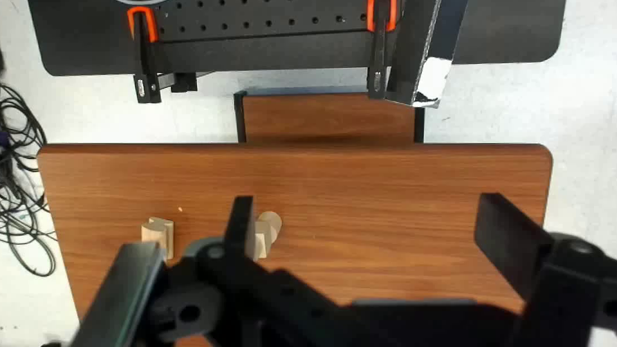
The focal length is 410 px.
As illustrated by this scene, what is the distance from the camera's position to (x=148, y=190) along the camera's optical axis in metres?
0.498

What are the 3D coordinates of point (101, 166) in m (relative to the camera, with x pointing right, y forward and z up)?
(-0.252, 0.497, 0.009)

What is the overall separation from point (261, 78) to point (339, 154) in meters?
0.820

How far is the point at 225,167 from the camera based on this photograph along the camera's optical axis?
0.470 metres

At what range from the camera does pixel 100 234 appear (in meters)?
0.535

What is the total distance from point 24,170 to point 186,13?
1.263 m

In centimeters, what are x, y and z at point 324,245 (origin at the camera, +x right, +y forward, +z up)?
(1.8, 49.0, -8.5)

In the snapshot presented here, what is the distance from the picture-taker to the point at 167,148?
0.481m

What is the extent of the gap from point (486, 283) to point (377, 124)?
66.5 centimetres

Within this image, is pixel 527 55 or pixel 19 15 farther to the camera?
pixel 19 15

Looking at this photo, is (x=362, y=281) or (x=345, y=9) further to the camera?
(x=362, y=281)

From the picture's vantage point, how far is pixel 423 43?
434 mm

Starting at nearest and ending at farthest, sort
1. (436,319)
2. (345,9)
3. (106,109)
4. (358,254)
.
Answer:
(436,319)
(345,9)
(358,254)
(106,109)

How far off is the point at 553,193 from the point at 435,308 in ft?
4.400

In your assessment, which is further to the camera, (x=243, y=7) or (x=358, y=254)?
(x=358, y=254)

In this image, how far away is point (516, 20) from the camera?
16.79 inches

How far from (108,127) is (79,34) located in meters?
0.884

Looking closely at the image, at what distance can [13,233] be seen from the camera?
4.874 ft

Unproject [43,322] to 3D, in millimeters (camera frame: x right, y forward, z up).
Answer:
(-1057, 1633, -594)

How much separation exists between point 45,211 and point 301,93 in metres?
1.002

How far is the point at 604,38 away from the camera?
42.49 inches

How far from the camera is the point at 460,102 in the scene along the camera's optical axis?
1186 mm

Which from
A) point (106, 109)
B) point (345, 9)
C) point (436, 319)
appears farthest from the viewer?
point (106, 109)
